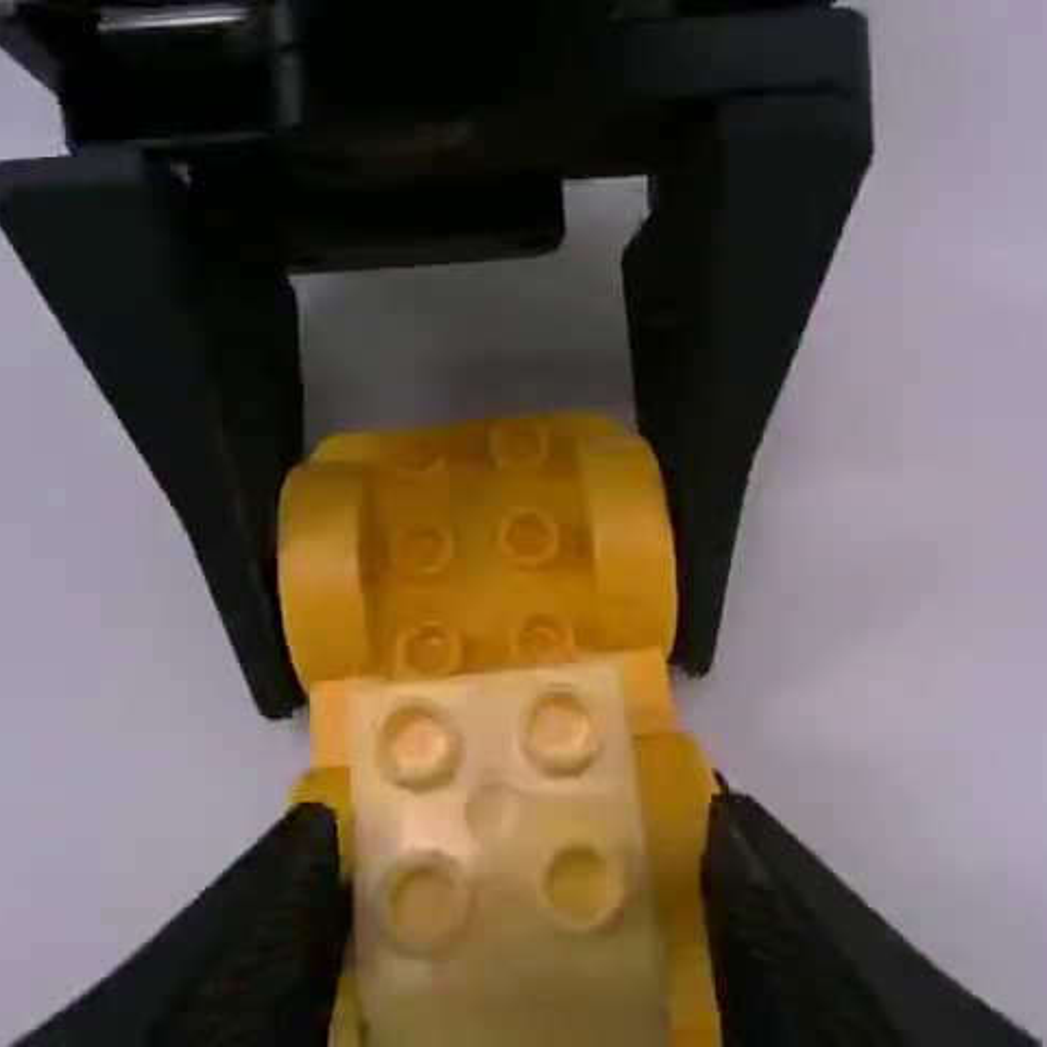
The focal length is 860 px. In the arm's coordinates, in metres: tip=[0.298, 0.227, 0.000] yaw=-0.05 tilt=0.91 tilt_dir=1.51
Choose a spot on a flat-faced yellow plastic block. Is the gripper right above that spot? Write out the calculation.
Flat-faced yellow plastic block: at (507, 932)
Where the gripper would land: (527, 848)
Offset right in the image: about -0.003 m
Offset up in the image: about -0.008 m
Image right, in the arm's axes = (cos(yaw), sin(yaw)) = (cos(-0.05), sin(-0.05)) = (0.999, -0.050)
Image up, in the arm's axes = (-sin(yaw), cos(yaw)) = (0.050, 0.999)
Move = offset right * image right + offset up * image up = -0.003 * (0.999, -0.050) + (-0.008) * (0.050, 0.999) = (-0.003, -0.008) m
New position = tip + move = (0.298, 0.227) + (-0.003, -0.008) = (0.295, 0.219) m
Distance to move = sqrt((-0.003)^2 + (-0.008)^2) = 0.009 m
Lined up (within 0.02 m)? 0.009 < 0.02, so yes
